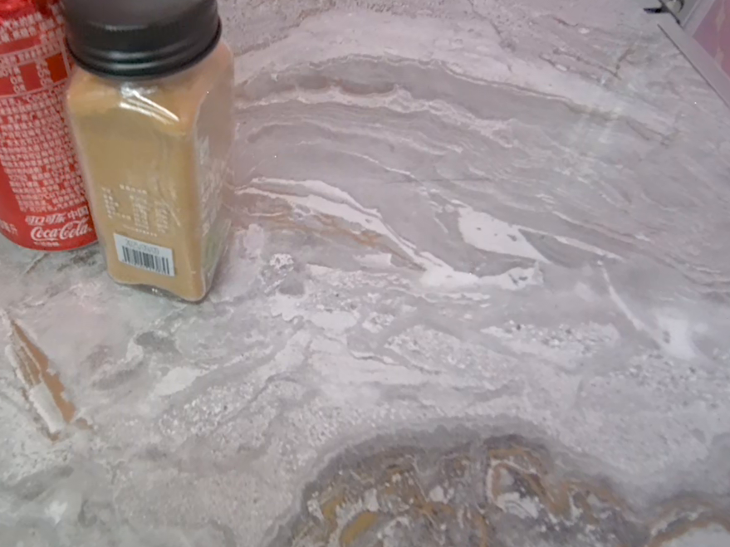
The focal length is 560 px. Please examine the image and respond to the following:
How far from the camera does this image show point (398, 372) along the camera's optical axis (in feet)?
0.685

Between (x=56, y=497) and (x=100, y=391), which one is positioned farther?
(x=100, y=391)

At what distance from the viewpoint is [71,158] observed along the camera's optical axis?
17.6 centimetres

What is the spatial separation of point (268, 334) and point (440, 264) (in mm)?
78

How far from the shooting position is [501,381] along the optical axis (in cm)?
21.5

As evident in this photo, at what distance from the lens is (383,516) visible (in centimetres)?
17.7

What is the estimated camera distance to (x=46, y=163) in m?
0.170

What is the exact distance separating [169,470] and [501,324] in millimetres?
132

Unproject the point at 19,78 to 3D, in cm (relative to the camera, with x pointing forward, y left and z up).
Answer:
(14.6, 10.1, 5.5)

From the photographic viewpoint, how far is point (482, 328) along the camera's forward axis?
0.228 m

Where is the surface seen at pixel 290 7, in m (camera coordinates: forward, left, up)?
(0.349, 0.048, 0.154)

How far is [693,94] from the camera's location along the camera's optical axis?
343 mm

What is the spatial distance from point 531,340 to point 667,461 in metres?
0.051

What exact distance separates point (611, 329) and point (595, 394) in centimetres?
2.9

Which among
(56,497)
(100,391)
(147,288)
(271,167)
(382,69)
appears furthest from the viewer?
(382,69)

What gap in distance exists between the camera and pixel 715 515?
0.202m

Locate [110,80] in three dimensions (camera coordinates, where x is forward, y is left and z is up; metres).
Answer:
(0.134, 0.066, 0.047)

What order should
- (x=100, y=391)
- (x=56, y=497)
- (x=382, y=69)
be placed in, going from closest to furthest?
(x=56, y=497) → (x=100, y=391) → (x=382, y=69)

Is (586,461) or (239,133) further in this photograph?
(239,133)

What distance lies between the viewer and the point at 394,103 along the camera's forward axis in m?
0.304

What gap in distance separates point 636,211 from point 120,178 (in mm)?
222

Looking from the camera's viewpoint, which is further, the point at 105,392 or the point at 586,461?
the point at 586,461

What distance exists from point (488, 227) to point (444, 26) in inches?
5.94
